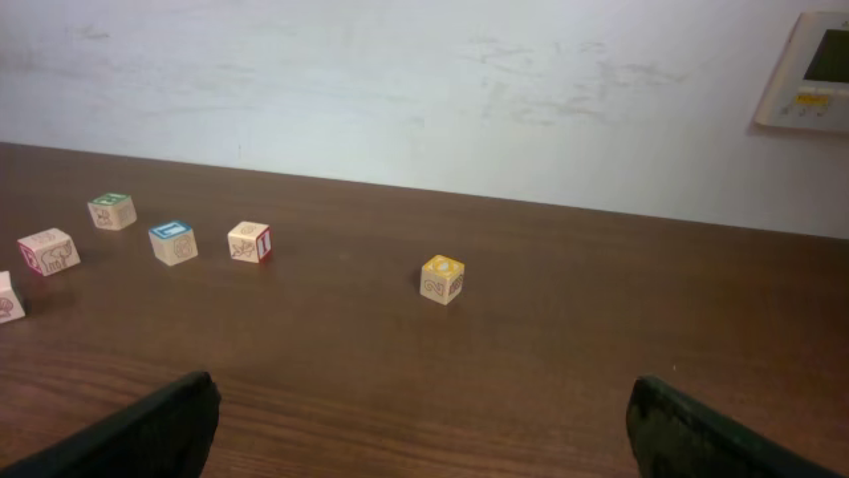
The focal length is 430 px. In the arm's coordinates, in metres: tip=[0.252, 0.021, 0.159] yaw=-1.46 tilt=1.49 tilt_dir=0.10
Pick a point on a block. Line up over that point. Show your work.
Block: pixel (48, 250)
Spot straight below the gripper: below the picture
Gap right in the picture ≈ -0.334 m
Gap up in the picture ≈ 0.267 m
Picture right, in the arm's axes = (cos(yaw), sin(yaw)) = (cos(-1.46), sin(-1.46)) = (0.111, -0.994)
Picture up, in the arm's axes = (-sin(yaw), cos(yaw)) = (0.994, 0.111)
Move = gap right × picture right + gap up × picture up = -0.334 × (0.111, -0.994) + 0.267 × (0.994, 0.111) = (0.228, 0.362) m
Goal = tip + move = (0.252, 0.021) + (0.228, 0.362) = (0.480, 0.383) m
Distance to move = √(0.228² + 0.362²) = 0.428 m
Already lined up (within 0.02 m)? 0.428 ≥ 0.02, so no
